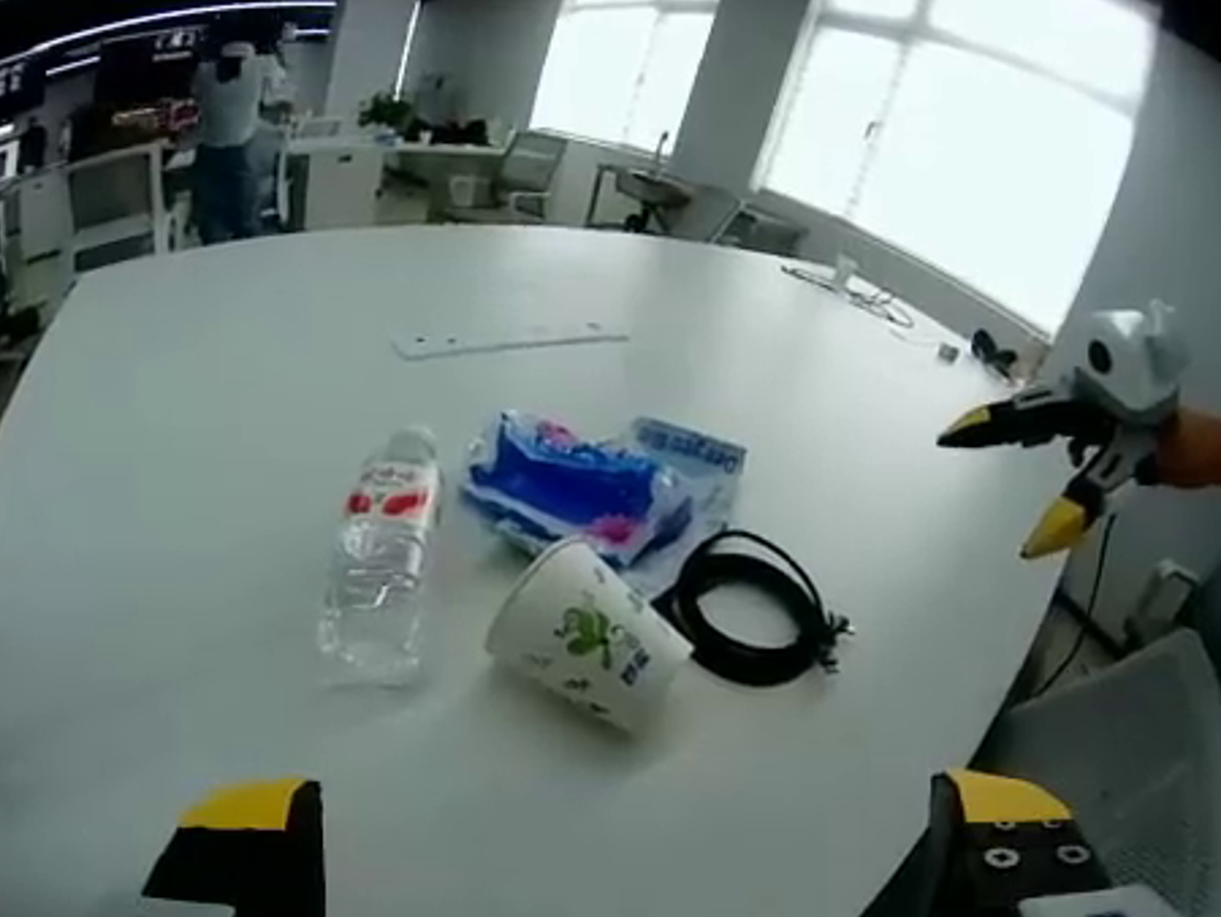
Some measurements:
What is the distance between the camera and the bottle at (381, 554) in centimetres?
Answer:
Approximately 25.2 cm.
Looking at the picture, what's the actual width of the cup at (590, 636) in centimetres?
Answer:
8.2 cm or so.
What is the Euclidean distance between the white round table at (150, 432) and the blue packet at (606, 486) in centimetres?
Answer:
Somewhere around 37.8 cm.
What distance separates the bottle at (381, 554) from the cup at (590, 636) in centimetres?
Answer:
It comes to 10.6 cm.
